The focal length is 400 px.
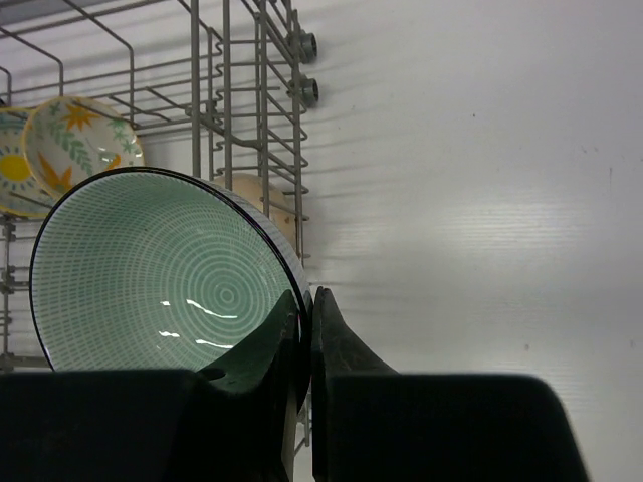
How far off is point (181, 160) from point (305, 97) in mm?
177

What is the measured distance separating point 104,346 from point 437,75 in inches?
15.68

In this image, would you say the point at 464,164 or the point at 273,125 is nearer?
the point at 464,164

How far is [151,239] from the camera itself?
0.547 ft

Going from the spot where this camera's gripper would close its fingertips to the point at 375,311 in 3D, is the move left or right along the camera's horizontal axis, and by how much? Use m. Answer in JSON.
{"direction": "right", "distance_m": 0.061}

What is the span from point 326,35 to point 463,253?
288mm

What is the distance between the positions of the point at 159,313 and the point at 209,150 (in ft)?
1.022

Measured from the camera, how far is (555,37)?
0.391m

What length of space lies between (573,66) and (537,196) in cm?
13.2

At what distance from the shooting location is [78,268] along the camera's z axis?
0.510 ft

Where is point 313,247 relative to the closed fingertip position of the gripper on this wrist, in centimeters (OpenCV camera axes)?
(-0.5, -1.5, 29.7)

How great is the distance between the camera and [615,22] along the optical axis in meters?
0.379

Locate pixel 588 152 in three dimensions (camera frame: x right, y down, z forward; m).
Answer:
(0.257, -0.089, 0.381)

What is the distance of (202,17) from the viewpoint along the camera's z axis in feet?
1.593

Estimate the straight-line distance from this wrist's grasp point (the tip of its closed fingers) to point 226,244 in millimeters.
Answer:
44

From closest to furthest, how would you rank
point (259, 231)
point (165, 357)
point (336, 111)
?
point (259, 231) < point (165, 357) < point (336, 111)

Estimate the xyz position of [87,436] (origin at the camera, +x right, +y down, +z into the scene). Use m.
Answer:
(-0.018, 0.015, 0.031)

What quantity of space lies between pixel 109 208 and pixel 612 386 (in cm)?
44.3

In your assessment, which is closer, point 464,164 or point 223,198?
point 223,198

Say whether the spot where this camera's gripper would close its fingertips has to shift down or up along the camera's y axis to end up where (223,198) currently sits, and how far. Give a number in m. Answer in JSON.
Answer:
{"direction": "up", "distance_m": 0.033}

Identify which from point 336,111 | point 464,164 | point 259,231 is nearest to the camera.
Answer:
point 259,231

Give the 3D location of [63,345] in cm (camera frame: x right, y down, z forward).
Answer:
(-10.2, 4.0, 15.5)

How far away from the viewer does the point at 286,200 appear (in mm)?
442

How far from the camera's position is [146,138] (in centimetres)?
50.1

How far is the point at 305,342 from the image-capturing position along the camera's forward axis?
0.110m

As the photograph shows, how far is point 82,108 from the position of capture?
42.7 centimetres

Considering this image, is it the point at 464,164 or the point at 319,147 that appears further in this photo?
the point at 319,147
